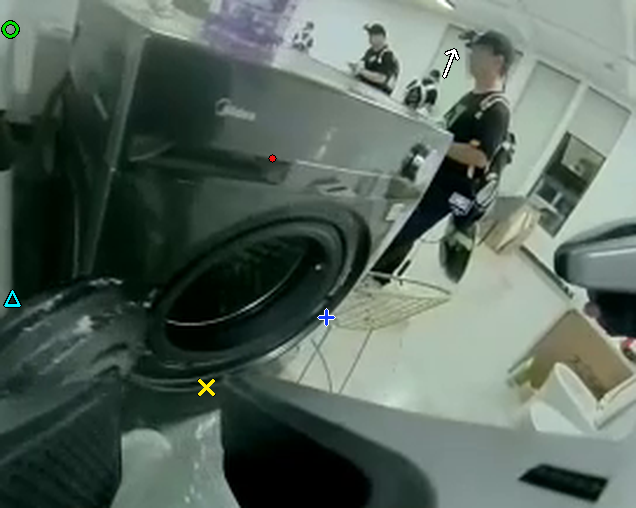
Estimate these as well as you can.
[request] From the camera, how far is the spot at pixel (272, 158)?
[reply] 38.9 centimetres.
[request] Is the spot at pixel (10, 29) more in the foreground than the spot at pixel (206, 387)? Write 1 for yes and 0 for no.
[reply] 1
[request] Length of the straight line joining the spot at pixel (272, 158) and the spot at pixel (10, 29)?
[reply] 38.6 centimetres.
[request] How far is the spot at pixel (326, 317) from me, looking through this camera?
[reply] 83.4 centimetres.
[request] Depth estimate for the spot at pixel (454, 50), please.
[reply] 531.2 centimetres.
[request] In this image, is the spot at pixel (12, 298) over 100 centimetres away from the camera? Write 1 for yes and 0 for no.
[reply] 0
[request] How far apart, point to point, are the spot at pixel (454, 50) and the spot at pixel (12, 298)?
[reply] 643.7 centimetres.
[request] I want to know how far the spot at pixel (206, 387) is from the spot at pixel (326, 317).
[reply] 30.8 centimetres.
